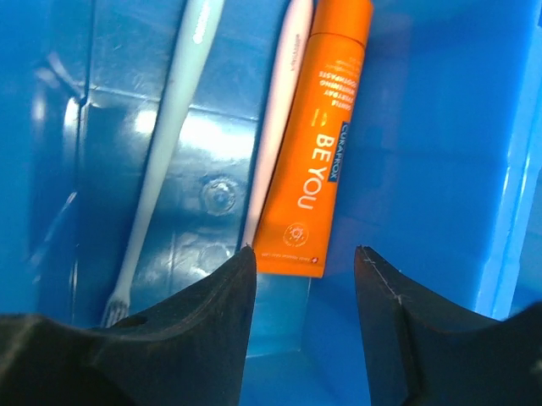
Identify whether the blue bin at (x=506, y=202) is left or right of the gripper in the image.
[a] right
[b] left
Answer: a
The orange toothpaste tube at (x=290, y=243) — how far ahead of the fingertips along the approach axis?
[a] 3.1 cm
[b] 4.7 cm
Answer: a
